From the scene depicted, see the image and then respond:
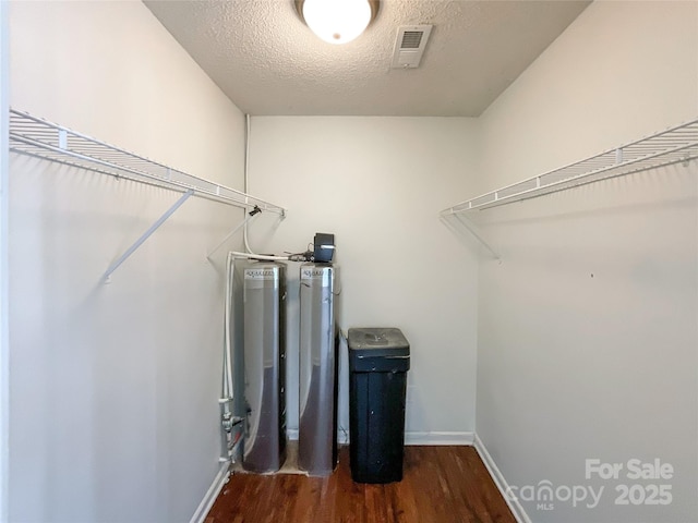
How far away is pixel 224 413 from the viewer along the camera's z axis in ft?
6.92

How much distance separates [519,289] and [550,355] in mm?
411

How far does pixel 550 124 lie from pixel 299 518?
7.78 ft

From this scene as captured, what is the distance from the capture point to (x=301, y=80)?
6.35ft

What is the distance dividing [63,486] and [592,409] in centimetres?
176

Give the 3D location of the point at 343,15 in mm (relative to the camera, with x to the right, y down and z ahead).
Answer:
(-23, -929, 1300)

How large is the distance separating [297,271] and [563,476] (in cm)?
186

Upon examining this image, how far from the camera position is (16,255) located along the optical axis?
32.7 inches

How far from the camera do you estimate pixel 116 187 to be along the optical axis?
1173 mm

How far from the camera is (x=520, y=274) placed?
1861mm

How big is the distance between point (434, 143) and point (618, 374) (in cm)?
187

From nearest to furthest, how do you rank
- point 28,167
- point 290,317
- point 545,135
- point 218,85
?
point 28,167 < point 545,135 < point 218,85 < point 290,317

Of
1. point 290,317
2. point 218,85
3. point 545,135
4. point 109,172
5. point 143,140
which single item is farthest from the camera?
point 290,317

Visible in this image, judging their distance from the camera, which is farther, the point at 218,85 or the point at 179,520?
the point at 218,85

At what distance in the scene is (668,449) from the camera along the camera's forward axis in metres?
0.99

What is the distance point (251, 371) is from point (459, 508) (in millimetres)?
1451

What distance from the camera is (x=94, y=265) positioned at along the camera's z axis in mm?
1087

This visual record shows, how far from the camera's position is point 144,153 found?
133cm

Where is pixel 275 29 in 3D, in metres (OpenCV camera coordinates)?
(-0.32, -0.99, 1.47)

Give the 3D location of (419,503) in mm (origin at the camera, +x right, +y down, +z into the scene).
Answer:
(404, 1392, 1974)

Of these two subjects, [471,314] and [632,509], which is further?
[471,314]

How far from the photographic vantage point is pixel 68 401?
990mm

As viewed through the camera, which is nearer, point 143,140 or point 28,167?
point 28,167
